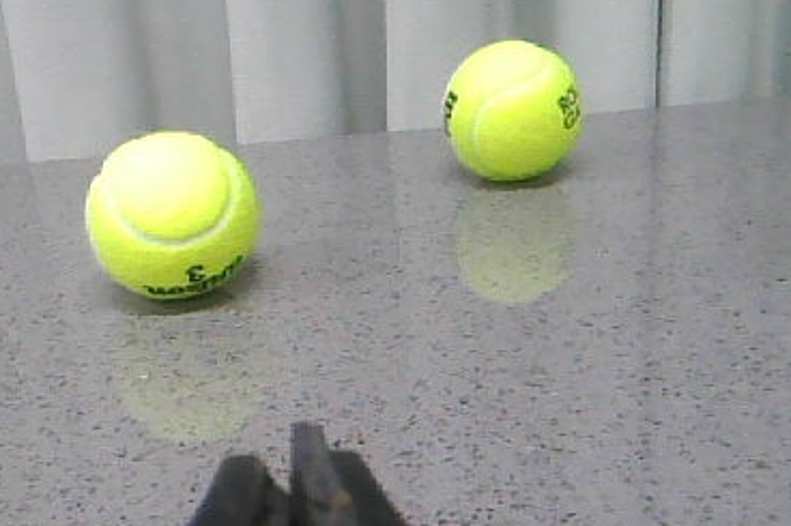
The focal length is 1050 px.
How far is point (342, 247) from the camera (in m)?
0.483
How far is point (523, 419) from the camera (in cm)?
31.7
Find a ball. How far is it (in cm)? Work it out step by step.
Location: (170, 213)
Edges: (87, 215), (259, 215)
Apparent size = 259 − 87 = 172 px
Physical size ≈ 6.9 cm
Depth = focal length × physical size ÷ apparent size = 1050 × 6.9 ÷ 172 = 42.1 cm
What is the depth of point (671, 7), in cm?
62.8
